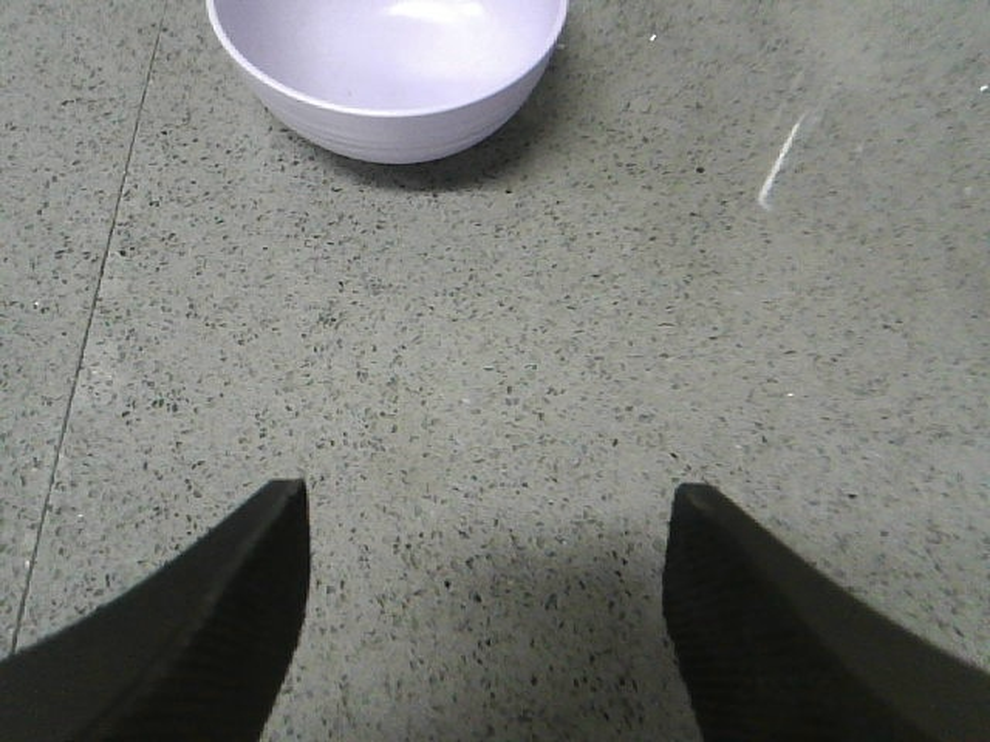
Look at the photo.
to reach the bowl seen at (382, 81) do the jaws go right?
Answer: no
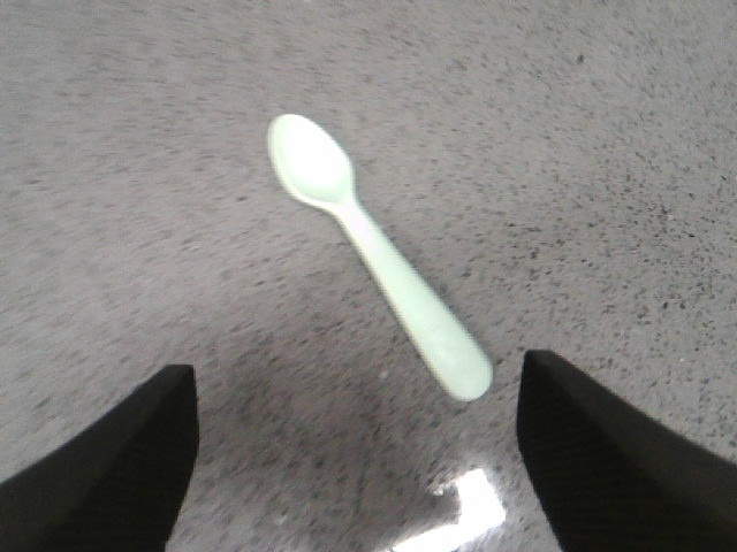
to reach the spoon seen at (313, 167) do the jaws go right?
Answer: no
